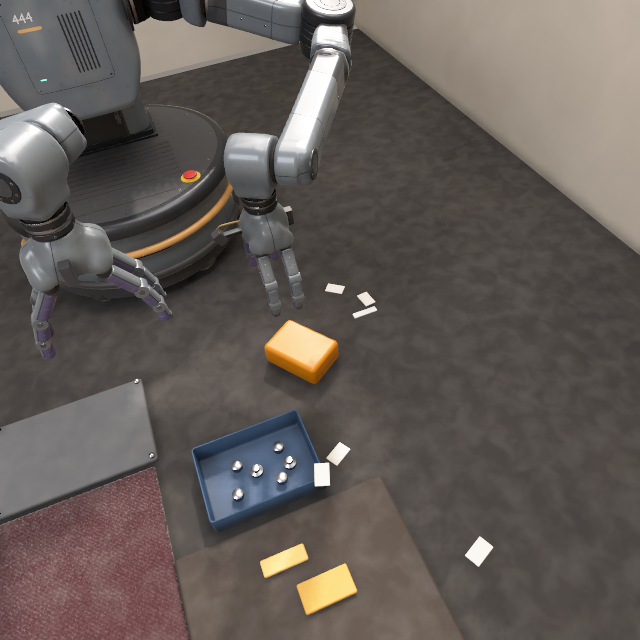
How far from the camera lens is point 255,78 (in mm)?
2243

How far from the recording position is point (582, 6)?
1298 mm

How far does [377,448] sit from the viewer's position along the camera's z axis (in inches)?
42.93

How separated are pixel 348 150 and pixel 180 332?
87.7 cm

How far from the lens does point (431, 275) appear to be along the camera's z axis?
4.594ft

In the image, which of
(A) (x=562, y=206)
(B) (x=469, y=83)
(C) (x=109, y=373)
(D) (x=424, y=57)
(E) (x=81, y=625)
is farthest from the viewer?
(D) (x=424, y=57)

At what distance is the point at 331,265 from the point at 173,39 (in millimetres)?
1466

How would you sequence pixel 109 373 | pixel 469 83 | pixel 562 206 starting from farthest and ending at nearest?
pixel 469 83 → pixel 562 206 → pixel 109 373

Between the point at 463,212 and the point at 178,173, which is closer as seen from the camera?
the point at 178,173

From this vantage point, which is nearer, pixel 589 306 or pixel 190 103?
pixel 589 306

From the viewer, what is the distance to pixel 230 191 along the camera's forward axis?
1.422 m

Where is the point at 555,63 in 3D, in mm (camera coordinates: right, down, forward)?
(614, -669, 1438)

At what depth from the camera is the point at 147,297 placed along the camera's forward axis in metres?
0.794

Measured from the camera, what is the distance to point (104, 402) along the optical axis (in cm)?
120.5

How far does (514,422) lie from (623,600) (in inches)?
13.52

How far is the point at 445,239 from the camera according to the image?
4.880ft

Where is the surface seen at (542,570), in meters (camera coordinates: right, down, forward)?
(0.369, 0.416, 0.916)

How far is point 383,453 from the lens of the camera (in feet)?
3.550

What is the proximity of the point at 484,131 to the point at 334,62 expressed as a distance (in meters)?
1.019

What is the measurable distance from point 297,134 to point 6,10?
0.638m

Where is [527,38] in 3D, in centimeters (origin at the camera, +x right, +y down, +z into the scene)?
(56.6, -76.8, 150.4)

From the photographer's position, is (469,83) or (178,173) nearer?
(178,173)

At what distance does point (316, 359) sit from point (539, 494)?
0.502 metres
